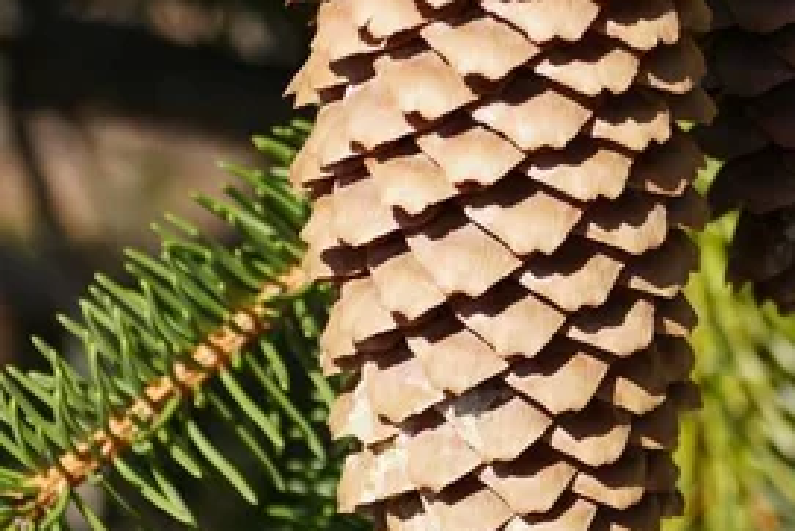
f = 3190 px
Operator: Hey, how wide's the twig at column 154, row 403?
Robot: I'd put it at 0.4 cm.
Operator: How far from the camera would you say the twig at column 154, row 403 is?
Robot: 38.5 cm from the camera.
